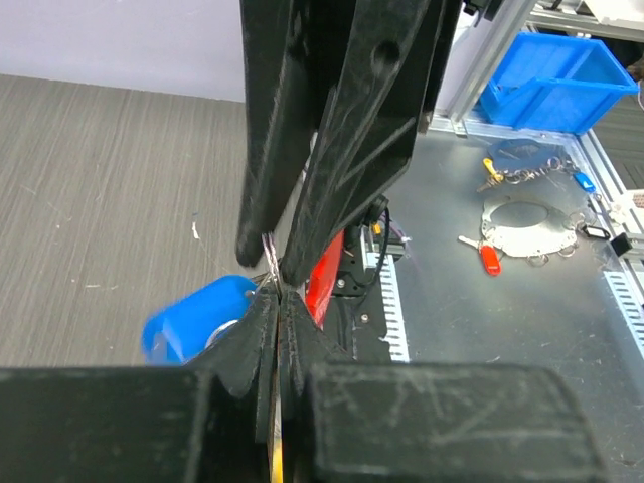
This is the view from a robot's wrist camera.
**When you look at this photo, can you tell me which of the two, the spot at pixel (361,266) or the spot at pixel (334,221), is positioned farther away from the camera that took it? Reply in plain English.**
When the spot at pixel (361,266) and the spot at pixel (334,221) are compared by camera distance, the farther is the spot at pixel (361,266).

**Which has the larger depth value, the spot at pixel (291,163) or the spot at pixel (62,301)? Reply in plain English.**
Between the spot at pixel (291,163) and the spot at pixel (62,301), the object deeper in the scene is the spot at pixel (62,301).

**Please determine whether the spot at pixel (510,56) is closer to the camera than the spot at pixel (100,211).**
No

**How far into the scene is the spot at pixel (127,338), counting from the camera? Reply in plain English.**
From the viewpoint of this photo, the spot at pixel (127,338) is 48.4 cm away.

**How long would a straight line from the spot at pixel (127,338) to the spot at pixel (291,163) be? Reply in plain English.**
The spot at pixel (291,163) lies at a distance from the spot at pixel (127,338) of about 41.3 cm.

